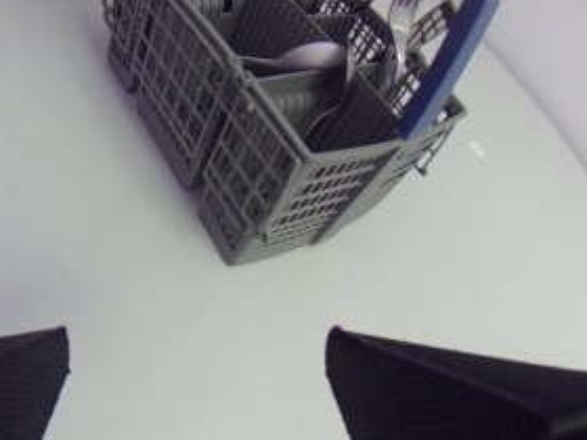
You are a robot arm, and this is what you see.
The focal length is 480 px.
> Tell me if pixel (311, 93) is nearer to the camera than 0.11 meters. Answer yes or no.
No
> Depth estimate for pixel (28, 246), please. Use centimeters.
24.9 centimeters
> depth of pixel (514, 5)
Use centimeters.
66.1 centimeters
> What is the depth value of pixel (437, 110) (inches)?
9.2 inches
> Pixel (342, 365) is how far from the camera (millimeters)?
100 millimeters
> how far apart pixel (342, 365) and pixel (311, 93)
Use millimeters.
202 millimeters
